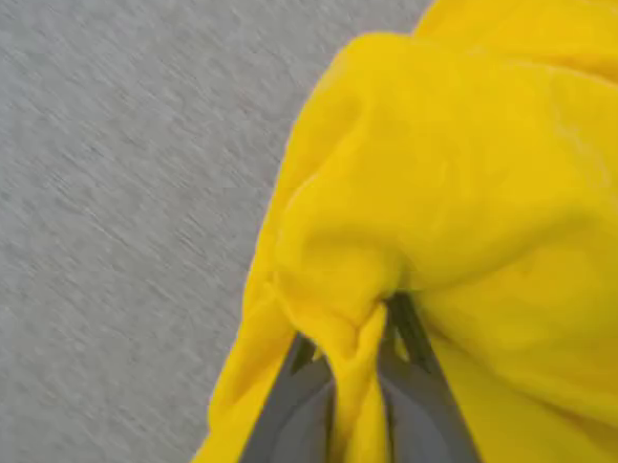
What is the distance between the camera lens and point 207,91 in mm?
150

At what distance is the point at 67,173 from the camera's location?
0.151m

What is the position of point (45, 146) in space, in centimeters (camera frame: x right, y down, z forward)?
(-7.4, -2.4, 15.2)

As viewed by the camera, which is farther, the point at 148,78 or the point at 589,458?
the point at 148,78

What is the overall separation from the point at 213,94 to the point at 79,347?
78 mm

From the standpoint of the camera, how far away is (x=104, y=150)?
5.91 inches

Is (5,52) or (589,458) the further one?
(5,52)

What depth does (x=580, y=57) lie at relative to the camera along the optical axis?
0.129m

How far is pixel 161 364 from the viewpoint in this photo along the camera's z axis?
143mm

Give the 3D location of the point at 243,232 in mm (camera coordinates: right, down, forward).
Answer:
(-18, 0, 144)

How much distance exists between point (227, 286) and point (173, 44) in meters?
0.072

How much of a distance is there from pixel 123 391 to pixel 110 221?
0.151ft

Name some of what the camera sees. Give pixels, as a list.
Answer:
- yellow T-shirt [616, 197]

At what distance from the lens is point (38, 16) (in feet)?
0.517

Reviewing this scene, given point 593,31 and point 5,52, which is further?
point 5,52

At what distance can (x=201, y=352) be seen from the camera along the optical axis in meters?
0.142

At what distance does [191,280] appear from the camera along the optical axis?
14.4 centimetres

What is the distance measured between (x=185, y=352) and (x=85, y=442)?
0.121 feet
